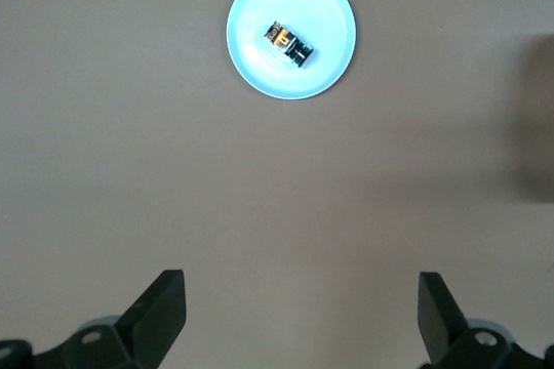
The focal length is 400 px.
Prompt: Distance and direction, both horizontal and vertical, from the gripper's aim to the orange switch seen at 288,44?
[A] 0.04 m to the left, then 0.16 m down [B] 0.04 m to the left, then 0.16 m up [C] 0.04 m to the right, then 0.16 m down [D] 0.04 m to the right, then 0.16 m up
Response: B

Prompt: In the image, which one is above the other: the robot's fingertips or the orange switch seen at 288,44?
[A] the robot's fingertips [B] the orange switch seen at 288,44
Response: B

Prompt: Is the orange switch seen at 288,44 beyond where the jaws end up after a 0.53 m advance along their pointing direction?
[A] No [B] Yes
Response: A

